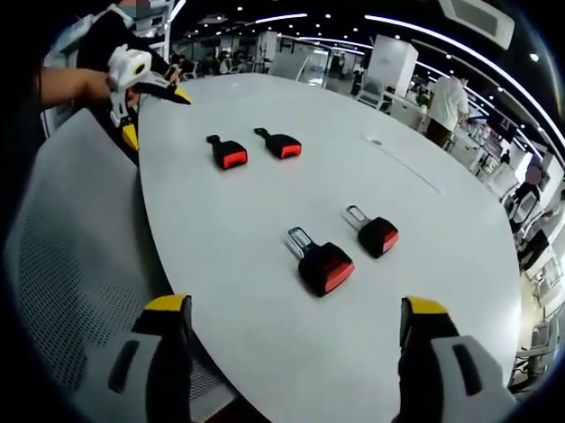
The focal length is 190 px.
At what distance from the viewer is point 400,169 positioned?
0.420 metres

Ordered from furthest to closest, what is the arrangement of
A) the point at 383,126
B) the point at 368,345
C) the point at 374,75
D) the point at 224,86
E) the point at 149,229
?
the point at 374,75
the point at 224,86
the point at 383,126
the point at 149,229
the point at 368,345

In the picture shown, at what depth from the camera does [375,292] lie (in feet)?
0.632

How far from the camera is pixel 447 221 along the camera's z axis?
30.5 cm

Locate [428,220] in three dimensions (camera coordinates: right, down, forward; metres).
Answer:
(0.289, 0.015, 0.297)

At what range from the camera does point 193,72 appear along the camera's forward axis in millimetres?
3551

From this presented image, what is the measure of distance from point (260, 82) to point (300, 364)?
55.58 inches

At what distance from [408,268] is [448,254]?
12.5cm

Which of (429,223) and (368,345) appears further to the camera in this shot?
(429,223)

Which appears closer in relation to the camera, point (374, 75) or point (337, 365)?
point (337, 365)

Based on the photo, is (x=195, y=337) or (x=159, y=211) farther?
(x=159, y=211)

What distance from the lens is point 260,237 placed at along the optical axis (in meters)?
0.233

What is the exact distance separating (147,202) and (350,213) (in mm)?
321

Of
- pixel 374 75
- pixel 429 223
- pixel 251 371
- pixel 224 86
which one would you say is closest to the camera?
pixel 251 371

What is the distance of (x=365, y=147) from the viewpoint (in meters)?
0.471

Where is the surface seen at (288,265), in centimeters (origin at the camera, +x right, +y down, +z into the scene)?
(0.7, 6.1, 21.1)

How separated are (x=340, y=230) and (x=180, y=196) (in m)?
0.243

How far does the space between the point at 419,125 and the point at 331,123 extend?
2779 millimetres

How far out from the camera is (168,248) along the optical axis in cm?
20.3

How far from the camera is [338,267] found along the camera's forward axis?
183 millimetres

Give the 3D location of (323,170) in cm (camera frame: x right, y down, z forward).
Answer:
(7.9, -7.9, 35.3)

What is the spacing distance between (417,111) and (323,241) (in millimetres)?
3196

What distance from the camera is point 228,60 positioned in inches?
149.07
